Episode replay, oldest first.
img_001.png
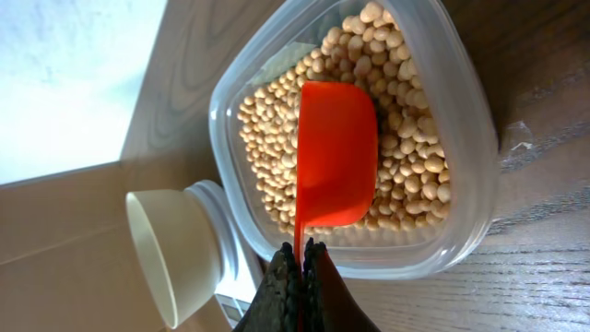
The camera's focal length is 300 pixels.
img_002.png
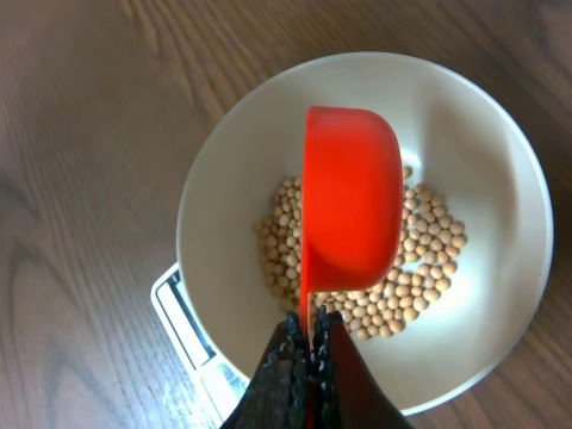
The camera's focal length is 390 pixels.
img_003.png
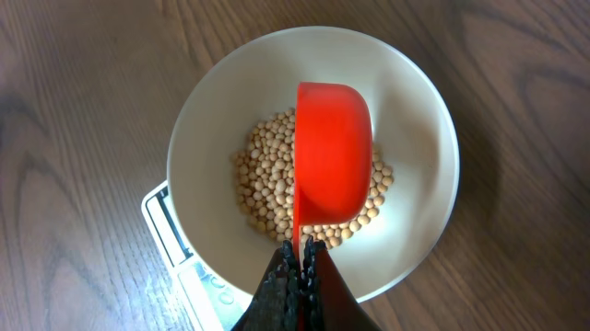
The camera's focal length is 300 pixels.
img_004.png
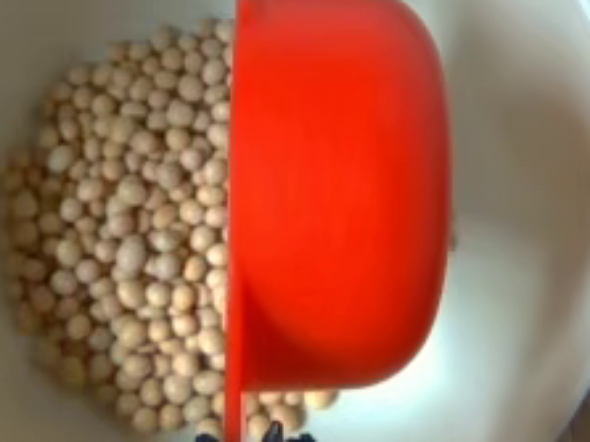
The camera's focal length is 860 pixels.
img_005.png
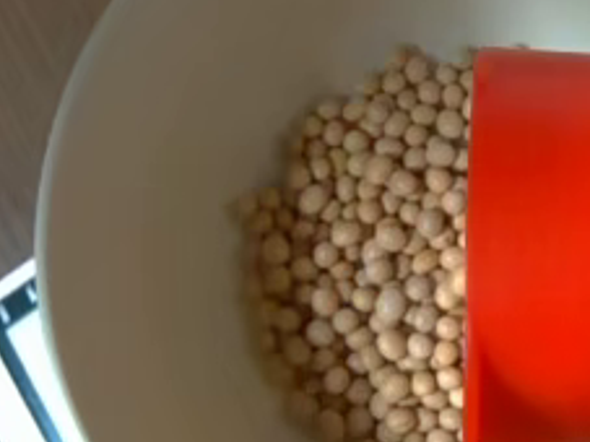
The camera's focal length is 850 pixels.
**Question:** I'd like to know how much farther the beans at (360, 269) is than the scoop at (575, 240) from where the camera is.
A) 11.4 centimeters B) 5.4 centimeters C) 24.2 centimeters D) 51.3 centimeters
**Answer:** A

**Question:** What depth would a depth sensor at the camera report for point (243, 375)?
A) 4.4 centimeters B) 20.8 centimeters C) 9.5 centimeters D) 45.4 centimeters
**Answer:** B

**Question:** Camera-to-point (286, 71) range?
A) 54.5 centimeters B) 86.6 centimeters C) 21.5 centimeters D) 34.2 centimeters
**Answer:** C

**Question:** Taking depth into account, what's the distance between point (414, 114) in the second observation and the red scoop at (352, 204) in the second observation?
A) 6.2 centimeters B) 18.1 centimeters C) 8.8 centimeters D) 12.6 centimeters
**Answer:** D

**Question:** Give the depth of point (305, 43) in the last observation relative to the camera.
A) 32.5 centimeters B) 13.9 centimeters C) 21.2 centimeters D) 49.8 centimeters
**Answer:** C

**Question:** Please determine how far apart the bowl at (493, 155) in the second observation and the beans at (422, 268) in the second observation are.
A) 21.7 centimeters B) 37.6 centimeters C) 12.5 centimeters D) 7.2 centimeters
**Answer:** D

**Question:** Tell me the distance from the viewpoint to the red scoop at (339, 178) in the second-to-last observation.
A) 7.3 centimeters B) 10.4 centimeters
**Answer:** B

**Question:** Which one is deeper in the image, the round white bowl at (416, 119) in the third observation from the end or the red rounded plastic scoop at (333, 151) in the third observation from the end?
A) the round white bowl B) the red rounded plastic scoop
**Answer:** A

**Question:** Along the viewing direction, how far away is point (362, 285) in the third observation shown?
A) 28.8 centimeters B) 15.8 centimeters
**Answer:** B

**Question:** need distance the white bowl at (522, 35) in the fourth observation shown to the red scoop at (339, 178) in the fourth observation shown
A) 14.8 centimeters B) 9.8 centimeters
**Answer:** B

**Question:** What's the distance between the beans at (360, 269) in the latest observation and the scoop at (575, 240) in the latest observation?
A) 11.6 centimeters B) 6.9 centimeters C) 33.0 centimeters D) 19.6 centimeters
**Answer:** A

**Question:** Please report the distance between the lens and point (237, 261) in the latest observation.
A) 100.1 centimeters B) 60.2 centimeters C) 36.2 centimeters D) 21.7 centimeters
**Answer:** D

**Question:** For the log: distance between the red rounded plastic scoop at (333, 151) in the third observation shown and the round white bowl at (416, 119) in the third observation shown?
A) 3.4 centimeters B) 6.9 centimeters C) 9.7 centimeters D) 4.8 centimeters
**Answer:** C

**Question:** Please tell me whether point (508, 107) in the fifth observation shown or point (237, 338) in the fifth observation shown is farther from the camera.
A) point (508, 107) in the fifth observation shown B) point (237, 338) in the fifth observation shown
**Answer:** B

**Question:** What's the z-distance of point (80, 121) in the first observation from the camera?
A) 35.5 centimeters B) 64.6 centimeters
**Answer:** B

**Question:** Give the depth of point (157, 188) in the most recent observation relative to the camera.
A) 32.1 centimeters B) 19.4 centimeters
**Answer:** B

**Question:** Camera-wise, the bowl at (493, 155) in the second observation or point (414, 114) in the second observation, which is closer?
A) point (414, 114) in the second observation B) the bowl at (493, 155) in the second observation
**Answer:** B

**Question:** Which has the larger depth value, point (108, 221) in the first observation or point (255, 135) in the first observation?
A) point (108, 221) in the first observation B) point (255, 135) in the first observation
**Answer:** A

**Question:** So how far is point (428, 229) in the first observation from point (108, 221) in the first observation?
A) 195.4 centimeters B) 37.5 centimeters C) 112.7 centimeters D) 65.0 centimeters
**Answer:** C

